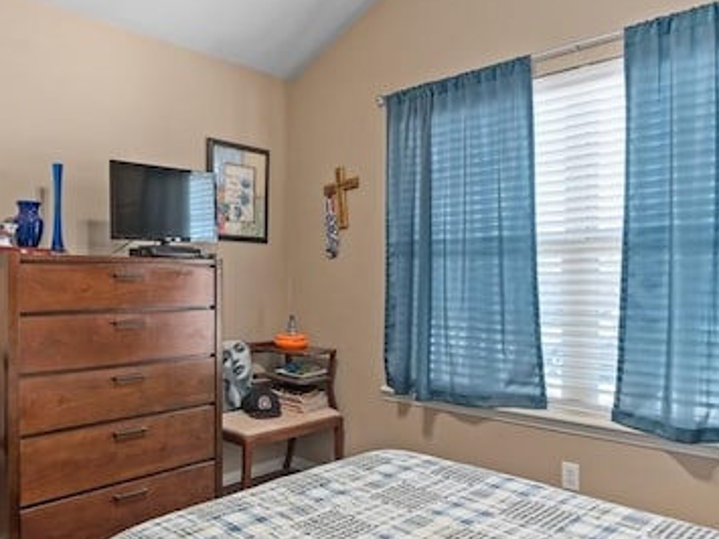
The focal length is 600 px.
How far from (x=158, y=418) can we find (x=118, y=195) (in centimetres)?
97

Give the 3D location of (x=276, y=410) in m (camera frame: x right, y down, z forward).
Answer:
(-0.45, 0.75, 3.15)

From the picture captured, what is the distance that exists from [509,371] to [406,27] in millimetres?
1820

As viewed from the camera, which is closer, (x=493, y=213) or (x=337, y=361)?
(x=493, y=213)

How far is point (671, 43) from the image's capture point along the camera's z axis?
7.90 feet

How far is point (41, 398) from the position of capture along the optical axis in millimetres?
2052

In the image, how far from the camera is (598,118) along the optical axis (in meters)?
2.66

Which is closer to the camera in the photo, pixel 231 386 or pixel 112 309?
pixel 112 309

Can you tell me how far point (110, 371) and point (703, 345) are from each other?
2181 millimetres

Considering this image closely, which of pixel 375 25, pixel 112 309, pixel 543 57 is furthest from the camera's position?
pixel 375 25

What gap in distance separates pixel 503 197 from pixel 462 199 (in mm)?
195

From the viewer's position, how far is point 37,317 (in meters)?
2.05

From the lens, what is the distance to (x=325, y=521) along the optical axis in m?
1.52

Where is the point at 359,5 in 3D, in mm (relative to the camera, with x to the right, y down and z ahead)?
(-19, -1440, 3366)

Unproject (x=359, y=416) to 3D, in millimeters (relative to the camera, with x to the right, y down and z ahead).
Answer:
(-14, 816, 3344)

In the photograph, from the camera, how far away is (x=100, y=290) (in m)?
2.25

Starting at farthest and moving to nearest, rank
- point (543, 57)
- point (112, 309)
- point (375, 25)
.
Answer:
point (375, 25) → point (543, 57) → point (112, 309)

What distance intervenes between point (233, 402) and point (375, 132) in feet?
5.42

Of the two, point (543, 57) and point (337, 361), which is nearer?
point (543, 57)

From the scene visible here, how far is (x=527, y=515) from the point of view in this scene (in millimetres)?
1679

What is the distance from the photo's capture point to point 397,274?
3131 mm

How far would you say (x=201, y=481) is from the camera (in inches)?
103

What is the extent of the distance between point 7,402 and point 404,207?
2.02 metres
